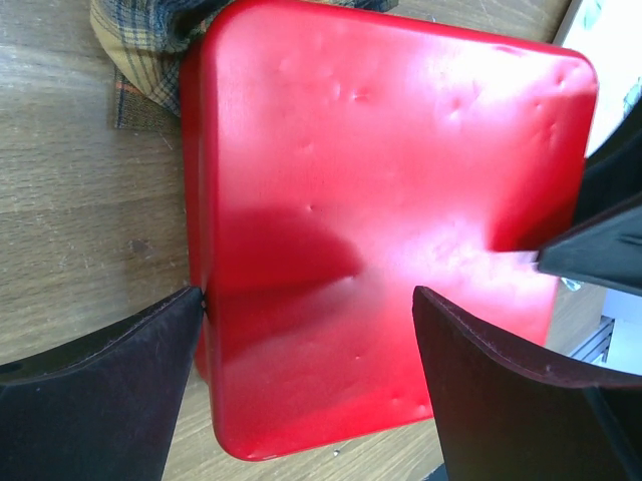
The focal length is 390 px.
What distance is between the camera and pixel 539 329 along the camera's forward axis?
0.673ft

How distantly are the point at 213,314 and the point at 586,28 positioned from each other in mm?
468

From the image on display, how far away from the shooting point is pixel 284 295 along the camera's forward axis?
0.488ft

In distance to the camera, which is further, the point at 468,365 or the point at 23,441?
the point at 468,365

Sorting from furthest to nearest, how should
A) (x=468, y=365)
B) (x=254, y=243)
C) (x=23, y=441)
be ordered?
(x=254, y=243) > (x=468, y=365) > (x=23, y=441)

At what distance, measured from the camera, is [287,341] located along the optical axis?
0.15 m

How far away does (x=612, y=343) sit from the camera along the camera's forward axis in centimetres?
72.9

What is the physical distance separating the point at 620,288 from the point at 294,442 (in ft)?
0.54

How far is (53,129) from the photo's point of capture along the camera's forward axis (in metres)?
0.15

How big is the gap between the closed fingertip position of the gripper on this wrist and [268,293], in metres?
0.01

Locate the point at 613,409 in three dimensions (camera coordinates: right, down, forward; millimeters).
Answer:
(35, 20, 47)

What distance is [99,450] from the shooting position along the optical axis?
8.3 centimetres

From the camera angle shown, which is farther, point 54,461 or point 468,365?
point 468,365

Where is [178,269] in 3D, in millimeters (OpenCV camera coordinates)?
(-72, 12, 194)

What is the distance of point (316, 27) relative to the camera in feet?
0.42

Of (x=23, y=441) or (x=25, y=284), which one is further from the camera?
(x=25, y=284)

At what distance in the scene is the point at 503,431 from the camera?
7.5 centimetres

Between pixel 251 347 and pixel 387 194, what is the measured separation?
79 millimetres

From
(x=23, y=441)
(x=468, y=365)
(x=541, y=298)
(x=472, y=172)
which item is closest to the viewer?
(x=23, y=441)

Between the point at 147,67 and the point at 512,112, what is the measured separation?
0.15 metres

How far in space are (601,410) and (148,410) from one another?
102mm

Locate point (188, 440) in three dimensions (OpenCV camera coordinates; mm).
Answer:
(-76, 110, 219)

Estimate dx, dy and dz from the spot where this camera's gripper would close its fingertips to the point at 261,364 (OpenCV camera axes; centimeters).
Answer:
(-1.8, 2.8, 0.4)

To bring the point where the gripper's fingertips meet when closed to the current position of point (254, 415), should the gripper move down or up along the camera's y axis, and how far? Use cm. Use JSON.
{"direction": "down", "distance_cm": 5.0}

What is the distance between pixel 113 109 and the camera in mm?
161

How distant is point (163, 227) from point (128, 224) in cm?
1.5

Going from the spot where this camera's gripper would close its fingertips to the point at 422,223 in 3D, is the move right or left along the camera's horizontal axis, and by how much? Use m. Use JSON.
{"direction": "right", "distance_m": 0.048}
